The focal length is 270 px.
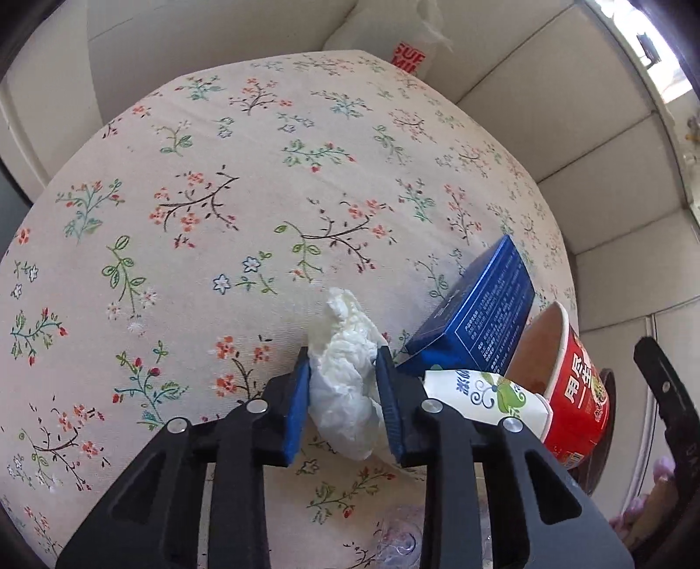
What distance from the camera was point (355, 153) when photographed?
0.188m

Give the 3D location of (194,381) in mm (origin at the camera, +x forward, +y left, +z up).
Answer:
(108, 71, -43)

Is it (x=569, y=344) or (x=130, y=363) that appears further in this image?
(x=569, y=344)

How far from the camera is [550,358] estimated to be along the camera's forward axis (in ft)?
0.451

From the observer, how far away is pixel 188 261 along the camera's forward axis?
0.121 meters

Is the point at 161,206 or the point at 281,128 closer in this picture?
the point at 161,206

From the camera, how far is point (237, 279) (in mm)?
130

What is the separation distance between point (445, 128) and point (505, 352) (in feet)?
0.856

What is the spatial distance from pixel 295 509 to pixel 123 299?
0.141 m

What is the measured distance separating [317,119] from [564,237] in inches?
44.90

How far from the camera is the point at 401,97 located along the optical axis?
248 mm

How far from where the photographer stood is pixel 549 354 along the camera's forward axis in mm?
140

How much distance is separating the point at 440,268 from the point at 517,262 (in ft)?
0.200

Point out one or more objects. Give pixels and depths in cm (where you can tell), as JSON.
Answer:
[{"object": "crumpled white tissue", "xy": [345, 375], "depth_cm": 10.3}, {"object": "floral tablecloth", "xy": [218, 183], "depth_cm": 13.7}, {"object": "small white carton", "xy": [486, 394], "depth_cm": 9.7}, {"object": "red instant-noodle cup", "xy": [573, 389]}, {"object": "blue box", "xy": [477, 315], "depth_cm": 13.6}]

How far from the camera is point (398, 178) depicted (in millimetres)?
200

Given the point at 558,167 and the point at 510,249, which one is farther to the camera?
the point at 558,167

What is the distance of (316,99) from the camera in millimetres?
192

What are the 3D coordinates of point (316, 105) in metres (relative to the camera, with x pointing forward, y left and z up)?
(0.189, 0.025, 0.155)
